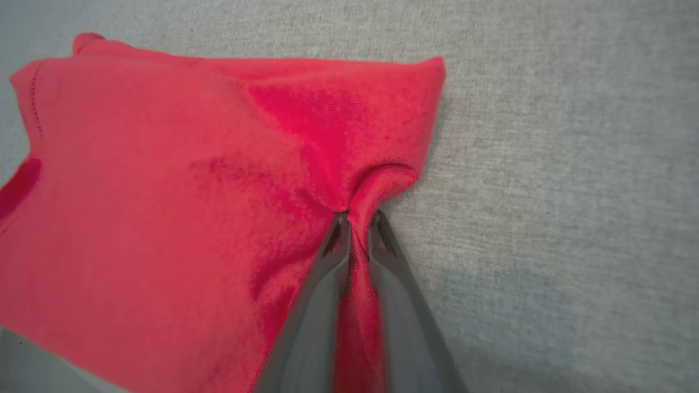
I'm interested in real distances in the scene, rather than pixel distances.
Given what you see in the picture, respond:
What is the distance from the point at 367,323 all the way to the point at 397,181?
4.7 cm

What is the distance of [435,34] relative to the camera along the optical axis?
0.345 ft

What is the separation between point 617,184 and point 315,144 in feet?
0.32

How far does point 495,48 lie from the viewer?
9.7 centimetres

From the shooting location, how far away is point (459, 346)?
85 mm

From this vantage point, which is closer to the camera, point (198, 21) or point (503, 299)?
point (503, 299)

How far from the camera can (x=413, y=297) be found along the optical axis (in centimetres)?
6.5

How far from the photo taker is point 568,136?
0.278 feet

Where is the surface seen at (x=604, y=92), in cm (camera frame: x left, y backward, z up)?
(-8.3, -8.4, 3.3)

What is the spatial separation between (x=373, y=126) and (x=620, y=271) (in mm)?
85

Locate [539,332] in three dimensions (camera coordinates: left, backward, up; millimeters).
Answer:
(-57, -79, -41)

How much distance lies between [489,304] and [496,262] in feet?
0.04

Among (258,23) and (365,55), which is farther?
(258,23)

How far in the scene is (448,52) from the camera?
0.10 meters

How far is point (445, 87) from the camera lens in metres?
0.10

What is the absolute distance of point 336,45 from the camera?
0.12 m

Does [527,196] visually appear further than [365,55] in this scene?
No
